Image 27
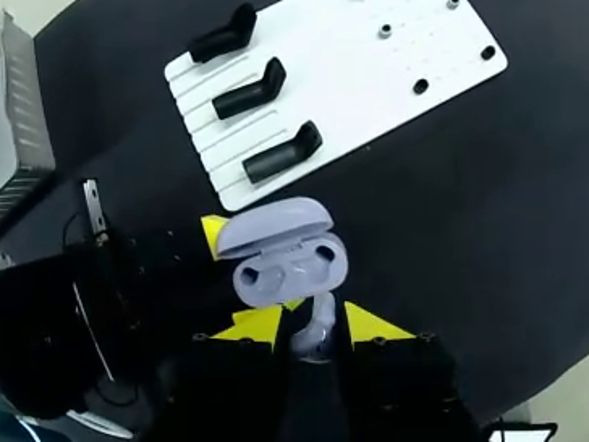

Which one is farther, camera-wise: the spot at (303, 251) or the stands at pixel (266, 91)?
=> stands at pixel (266, 91)
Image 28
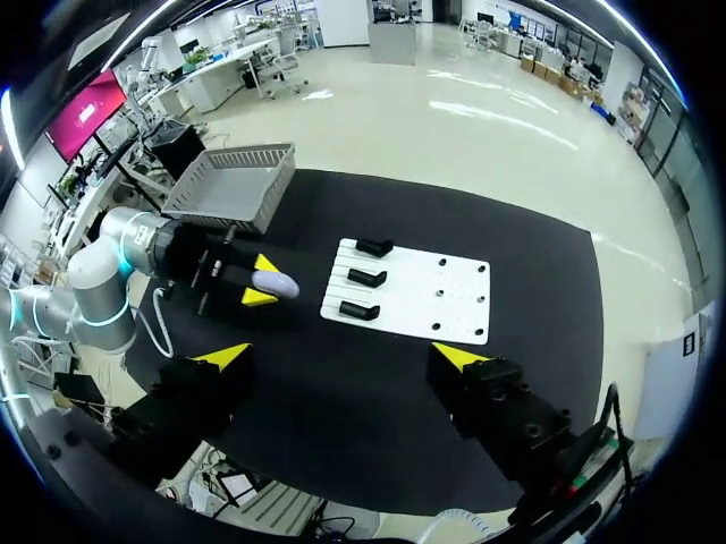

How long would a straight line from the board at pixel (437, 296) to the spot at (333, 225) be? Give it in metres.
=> 0.250
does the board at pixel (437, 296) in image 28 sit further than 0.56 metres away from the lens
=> no
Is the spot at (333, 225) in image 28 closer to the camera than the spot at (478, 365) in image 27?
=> no
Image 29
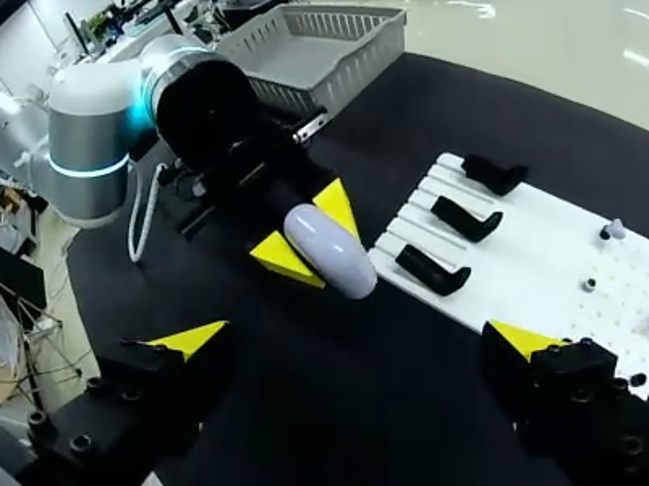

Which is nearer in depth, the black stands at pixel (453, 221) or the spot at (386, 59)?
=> black stands at pixel (453, 221)
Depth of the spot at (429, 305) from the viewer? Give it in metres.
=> 0.285
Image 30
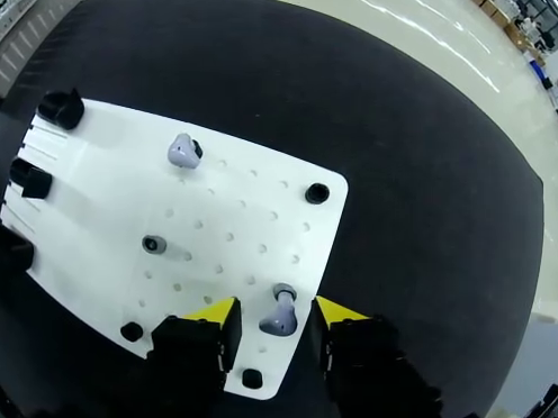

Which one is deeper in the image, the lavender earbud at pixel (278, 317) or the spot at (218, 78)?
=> spot at (218, 78)
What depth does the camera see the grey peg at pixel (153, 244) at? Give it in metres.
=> 0.122
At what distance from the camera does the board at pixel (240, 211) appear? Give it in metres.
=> 0.139
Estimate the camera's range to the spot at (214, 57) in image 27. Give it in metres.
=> 0.285
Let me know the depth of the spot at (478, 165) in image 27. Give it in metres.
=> 0.270
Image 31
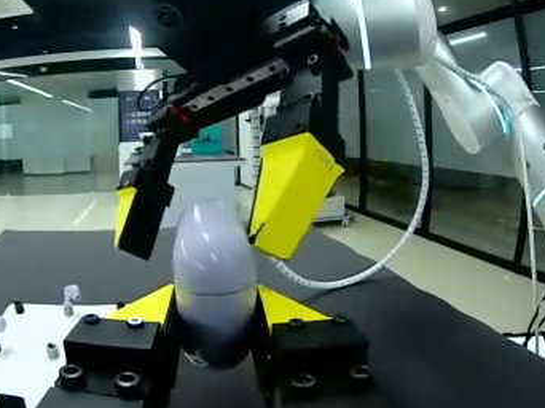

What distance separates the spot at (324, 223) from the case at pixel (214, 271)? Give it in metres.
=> 3.094
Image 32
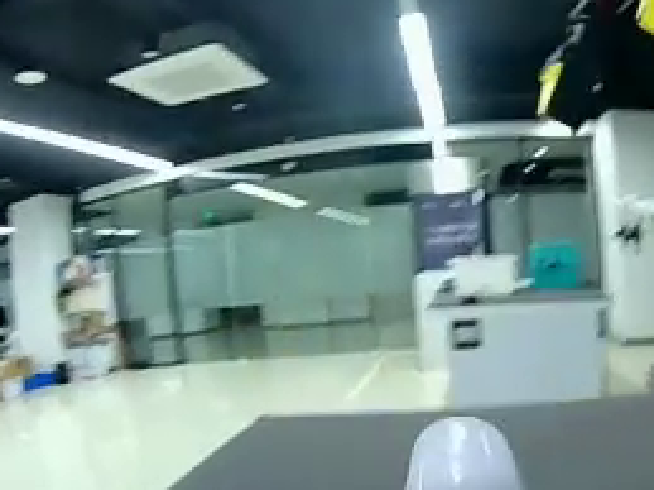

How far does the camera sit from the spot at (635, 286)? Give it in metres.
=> 3.980
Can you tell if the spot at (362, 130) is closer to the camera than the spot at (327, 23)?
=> no
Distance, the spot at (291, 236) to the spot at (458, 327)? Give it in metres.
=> 3.528
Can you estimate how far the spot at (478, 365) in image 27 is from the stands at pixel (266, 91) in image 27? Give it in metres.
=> 0.324
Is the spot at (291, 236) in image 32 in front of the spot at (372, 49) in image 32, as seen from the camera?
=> no
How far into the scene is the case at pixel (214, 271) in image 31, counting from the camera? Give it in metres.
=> 0.102
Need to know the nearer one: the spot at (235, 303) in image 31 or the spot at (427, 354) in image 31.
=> spot at (235, 303) in image 31
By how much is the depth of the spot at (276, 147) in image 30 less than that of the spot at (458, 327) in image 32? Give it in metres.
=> 2.305
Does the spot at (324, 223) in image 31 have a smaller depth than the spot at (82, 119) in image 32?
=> yes
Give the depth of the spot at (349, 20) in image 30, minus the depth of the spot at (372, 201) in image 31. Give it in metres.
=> -3.329
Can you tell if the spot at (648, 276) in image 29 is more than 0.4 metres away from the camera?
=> no
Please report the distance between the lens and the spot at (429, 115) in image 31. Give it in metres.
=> 2.704
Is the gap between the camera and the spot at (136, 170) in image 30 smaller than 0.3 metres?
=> yes
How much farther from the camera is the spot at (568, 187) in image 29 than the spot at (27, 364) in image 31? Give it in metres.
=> 0.083
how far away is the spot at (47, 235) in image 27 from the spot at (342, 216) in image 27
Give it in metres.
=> 0.342
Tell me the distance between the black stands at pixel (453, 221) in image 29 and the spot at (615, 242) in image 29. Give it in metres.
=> 0.167
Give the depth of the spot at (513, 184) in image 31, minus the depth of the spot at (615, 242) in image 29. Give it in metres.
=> 1.726
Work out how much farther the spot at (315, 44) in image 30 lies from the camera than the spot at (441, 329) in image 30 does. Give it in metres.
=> 0.026
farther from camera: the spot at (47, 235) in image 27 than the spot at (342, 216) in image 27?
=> yes
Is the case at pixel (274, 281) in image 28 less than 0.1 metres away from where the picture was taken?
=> no
